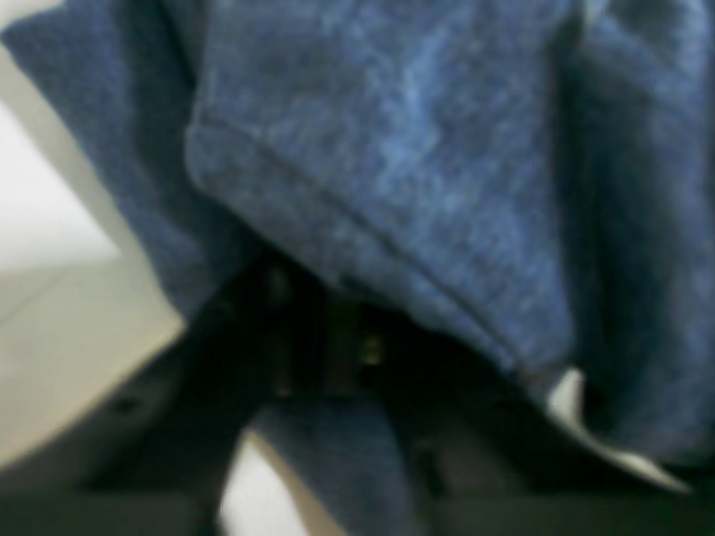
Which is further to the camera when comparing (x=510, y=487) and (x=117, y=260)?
(x=117, y=260)

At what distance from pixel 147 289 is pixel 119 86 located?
0.158 feet

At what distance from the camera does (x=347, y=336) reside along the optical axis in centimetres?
9.5

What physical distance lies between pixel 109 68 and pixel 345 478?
114 millimetres

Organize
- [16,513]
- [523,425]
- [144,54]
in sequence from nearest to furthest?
[16,513], [523,425], [144,54]

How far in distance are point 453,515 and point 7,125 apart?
11.8cm

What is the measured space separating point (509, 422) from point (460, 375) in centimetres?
1.2

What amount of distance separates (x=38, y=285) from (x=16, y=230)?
1.4cm

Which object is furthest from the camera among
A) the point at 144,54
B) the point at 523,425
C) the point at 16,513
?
the point at 144,54

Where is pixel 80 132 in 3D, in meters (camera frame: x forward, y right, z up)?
(0.085, -0.062, 0.030)

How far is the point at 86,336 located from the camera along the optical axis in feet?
0.317

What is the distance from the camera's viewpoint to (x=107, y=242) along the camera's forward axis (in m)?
0.097

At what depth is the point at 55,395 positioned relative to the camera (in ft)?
0.309

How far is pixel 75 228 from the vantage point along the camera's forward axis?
0.095m

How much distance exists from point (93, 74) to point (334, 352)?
8.1cm

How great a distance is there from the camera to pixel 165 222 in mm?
93

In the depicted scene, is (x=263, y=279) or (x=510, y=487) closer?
(x=510, y=487)

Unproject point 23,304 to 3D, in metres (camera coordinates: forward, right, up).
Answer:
(0.090, -0.080, -0.009)

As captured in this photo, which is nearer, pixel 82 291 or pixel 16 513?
pixel 16 513

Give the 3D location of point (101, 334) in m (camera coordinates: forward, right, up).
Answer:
(0.098, -0.065, -0.017)

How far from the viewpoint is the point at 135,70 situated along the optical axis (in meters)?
0.087

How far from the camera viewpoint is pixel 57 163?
0.300ft

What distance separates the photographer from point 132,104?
0.286ft
